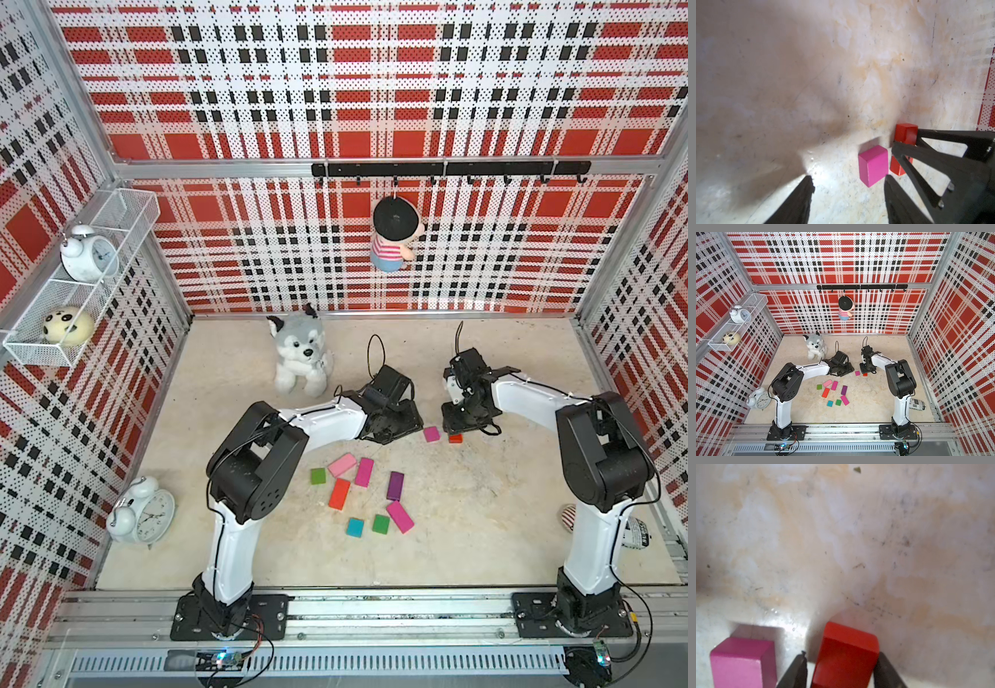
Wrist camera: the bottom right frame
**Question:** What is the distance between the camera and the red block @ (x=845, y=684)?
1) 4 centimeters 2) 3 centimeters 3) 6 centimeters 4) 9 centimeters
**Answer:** 4

